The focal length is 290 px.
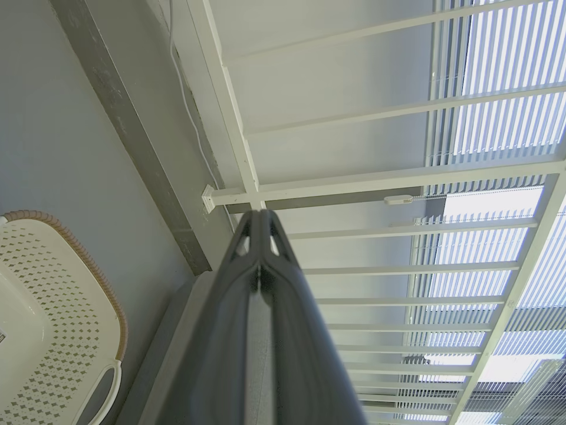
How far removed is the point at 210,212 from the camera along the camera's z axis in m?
0.956

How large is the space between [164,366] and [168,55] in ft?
2.628

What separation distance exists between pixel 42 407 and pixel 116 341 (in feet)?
0.409

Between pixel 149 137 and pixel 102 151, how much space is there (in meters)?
0.112

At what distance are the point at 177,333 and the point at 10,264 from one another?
377mm

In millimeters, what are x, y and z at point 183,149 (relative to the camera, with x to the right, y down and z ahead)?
(-294, -190, 817)

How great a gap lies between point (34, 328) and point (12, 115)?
1.152ft

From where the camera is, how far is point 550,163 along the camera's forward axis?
75.3 centimetres

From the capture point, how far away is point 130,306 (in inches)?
25.50

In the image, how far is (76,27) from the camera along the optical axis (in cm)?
50.6

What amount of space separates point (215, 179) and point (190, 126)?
0.716 feet

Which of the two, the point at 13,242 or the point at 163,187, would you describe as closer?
the point at 13,242

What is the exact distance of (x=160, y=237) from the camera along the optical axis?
78.2 cm

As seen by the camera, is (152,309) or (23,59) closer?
(23,59)

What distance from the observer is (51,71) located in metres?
0.477

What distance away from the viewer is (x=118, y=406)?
565 millimetres

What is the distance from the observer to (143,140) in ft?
2.156

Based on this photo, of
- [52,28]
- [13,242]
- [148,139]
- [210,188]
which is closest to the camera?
[13,242]

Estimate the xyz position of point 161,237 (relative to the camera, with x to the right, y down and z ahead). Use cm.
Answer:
(-34.5, 7.1, 79.3)

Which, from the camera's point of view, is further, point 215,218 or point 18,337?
point 215,218

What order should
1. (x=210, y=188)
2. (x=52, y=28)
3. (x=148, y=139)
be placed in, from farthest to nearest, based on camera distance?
(x=210, y=188), (x=148, y=139), (x=52, y=28)

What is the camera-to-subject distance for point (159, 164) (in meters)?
0.699

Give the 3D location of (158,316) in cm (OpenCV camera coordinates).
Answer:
(-33.2, 27.8, 74.3)
